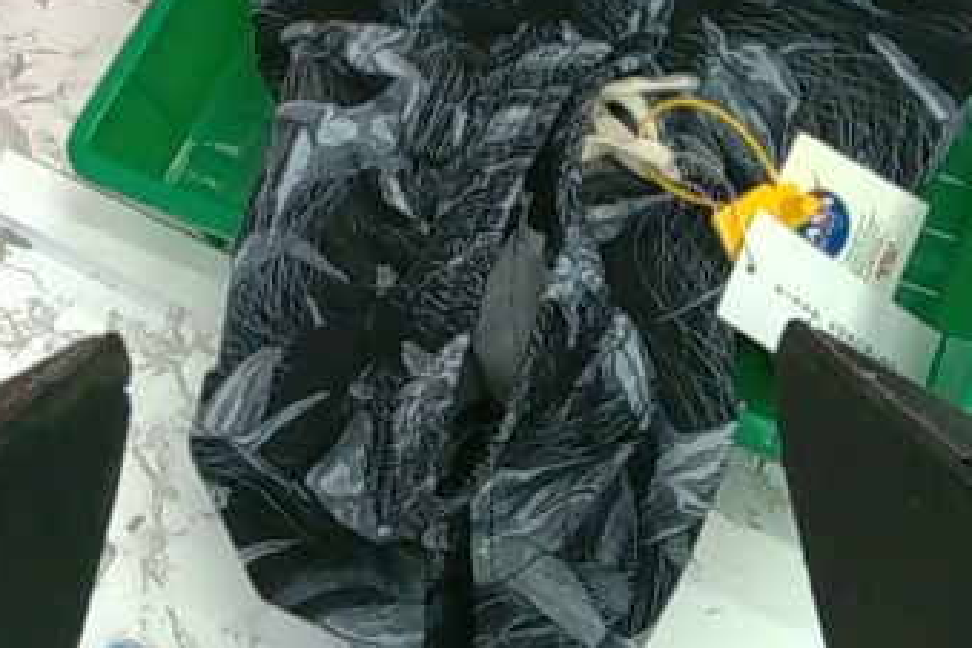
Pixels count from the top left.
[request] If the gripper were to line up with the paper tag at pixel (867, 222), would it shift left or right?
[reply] right
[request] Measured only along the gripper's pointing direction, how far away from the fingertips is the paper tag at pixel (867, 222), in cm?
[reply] 19.3 cm
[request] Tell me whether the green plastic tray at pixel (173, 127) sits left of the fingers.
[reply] yes
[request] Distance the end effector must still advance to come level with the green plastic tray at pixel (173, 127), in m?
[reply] 0.285 m
